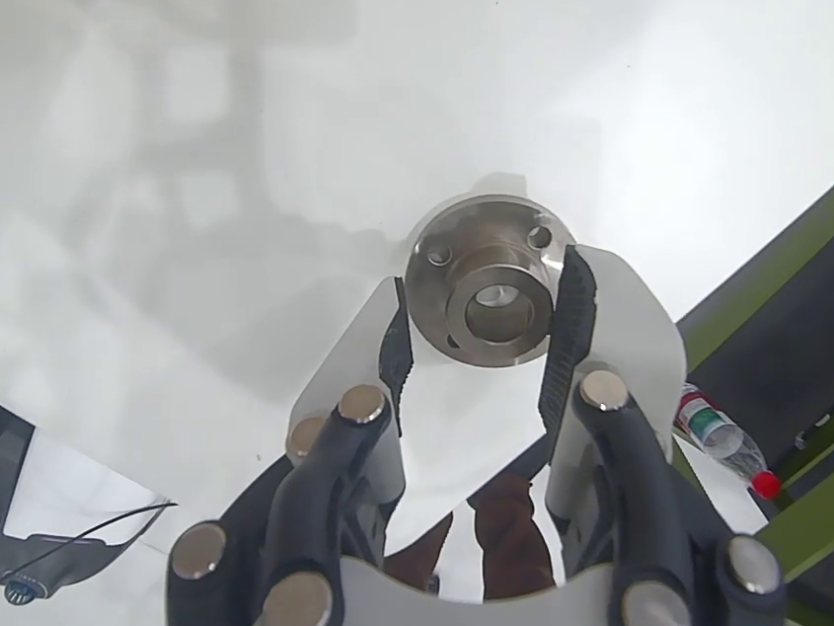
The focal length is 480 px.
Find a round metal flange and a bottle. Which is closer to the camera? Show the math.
Round metal flange: at (486, 265), depth ≈ 12.4 cm
Bottle: at (700, 421), depth ≈ 70.6 cm
Depths: 12.4 < 70.6
Closer to the camera: round metal flange
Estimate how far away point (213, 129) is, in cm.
13.5
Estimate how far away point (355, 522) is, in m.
0.074
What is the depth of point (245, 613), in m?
0.065
